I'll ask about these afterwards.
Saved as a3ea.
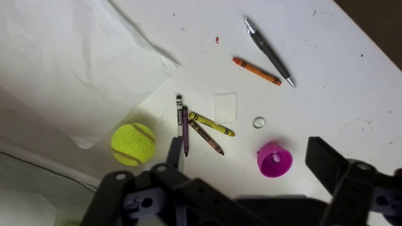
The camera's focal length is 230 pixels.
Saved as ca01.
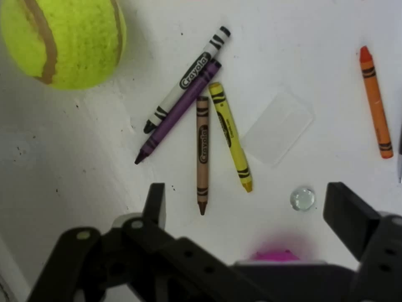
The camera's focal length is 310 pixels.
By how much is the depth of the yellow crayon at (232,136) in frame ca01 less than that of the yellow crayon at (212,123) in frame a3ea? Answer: 15.3 cm.
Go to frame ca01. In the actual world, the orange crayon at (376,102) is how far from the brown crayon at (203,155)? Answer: ~13.0 cm.
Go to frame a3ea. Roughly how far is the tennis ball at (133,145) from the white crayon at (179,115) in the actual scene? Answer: ~8.5 cm.
